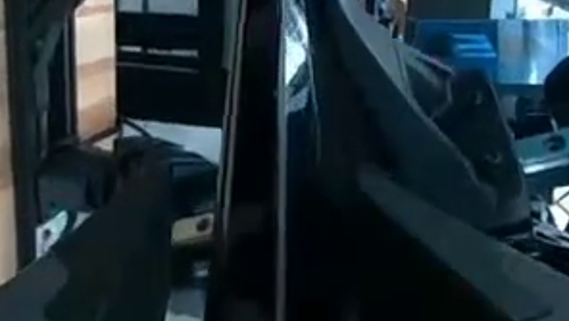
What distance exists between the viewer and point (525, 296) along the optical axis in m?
0.069

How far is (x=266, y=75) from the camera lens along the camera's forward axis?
10.5 centimetres

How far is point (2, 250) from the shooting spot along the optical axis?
0.524m

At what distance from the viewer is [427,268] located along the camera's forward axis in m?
0.079

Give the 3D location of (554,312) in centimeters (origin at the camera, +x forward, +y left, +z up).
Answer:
(6.7, -2.6, -1.5)

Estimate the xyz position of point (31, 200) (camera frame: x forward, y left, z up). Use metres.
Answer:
(0.535, 0.223, -0.036)

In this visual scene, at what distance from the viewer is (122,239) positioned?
76 millimetres

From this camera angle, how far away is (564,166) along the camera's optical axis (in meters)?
0.190

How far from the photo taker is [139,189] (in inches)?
3.57

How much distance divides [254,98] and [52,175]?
0.463 metres

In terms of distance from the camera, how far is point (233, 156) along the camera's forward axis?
0.100 metres

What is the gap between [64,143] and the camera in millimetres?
533

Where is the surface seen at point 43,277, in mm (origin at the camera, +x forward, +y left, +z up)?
(66, 26, -13)
